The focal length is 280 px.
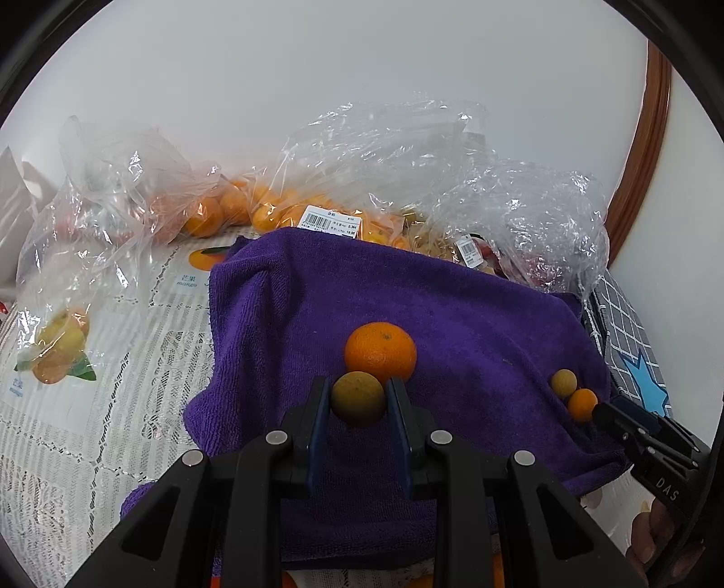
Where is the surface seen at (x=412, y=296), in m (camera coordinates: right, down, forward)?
(0.047, -0.015, 0.238)

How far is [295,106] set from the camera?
0.260 m

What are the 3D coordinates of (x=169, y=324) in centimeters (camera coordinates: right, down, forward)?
(-12.6, 0.7, 15.5)

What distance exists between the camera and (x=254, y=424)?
112 mm

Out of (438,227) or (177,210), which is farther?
(438,227)

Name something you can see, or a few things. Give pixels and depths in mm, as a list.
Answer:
- orange (381, 353): 148 mm
- purple towel (407, 294): 237 mm
- small yellow-green fruit (358, 398): 111 mm

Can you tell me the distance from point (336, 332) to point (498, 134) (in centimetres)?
38.4

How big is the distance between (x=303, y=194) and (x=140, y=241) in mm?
165

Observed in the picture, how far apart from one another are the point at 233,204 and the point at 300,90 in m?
0.163

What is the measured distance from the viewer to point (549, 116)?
0.956ft

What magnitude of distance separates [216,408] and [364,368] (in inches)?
3.09

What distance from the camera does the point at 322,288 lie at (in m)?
0.211

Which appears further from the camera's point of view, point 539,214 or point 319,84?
point 539,214

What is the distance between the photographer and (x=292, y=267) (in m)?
0.196

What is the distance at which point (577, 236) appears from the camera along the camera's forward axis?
267mm

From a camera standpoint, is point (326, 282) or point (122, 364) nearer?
point (122, 364)

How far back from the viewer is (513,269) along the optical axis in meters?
0.293

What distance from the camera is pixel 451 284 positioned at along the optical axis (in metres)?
0.246
